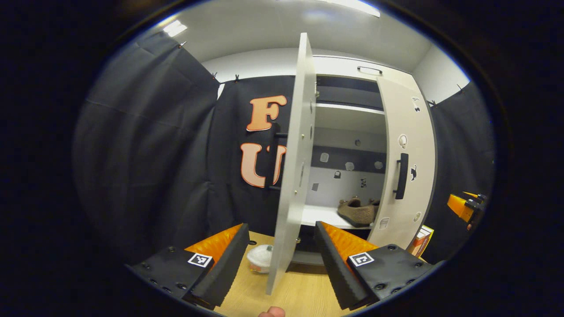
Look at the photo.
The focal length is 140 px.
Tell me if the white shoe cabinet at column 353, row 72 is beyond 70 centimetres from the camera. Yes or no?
no
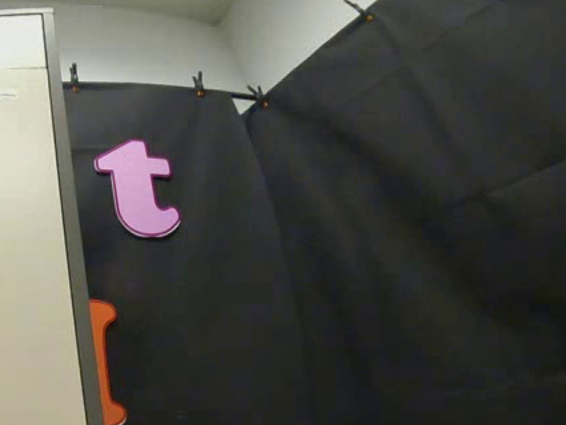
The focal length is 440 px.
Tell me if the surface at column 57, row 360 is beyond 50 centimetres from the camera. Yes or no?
no
